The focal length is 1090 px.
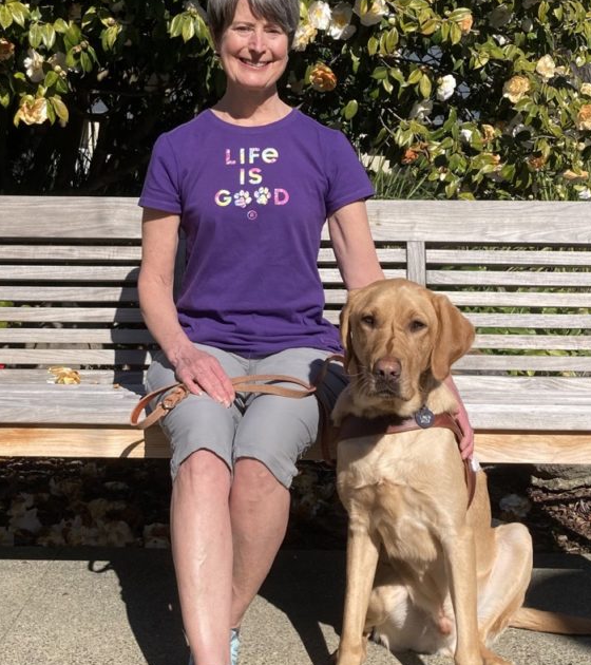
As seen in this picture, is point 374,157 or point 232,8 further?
point 374,157

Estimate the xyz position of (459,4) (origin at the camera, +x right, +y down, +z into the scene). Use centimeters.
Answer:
(71, -143, 473)

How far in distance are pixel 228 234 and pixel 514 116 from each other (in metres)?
2.14

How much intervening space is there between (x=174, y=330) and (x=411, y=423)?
0.77m

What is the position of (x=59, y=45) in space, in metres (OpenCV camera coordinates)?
(-0.89, -1.09, 4.13)

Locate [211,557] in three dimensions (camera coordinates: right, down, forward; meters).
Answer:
(-0.20, 0.55, 2.67)

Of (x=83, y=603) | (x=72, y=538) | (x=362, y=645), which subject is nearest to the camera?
(x=362, y=645)

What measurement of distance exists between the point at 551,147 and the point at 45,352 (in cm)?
238

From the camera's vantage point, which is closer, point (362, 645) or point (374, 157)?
point (362, 645)

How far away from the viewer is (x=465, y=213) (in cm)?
411

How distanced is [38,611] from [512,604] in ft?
4.94

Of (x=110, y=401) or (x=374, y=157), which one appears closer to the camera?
(x=110, y=401)

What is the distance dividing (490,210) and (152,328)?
1521 mm

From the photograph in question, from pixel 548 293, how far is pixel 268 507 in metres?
1.73

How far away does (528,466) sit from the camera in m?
5.00

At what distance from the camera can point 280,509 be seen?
2.84 m

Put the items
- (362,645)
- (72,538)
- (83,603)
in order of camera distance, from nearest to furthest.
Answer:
1. (362,645)
2. (83,603)
3. (72,538)

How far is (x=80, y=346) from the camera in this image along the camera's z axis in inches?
173

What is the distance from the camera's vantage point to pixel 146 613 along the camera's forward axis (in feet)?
11.6

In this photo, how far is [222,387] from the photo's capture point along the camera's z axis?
117 inches

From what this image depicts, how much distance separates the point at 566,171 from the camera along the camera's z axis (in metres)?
4.96

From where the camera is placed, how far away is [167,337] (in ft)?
10.4

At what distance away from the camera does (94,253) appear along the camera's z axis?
13.6ft
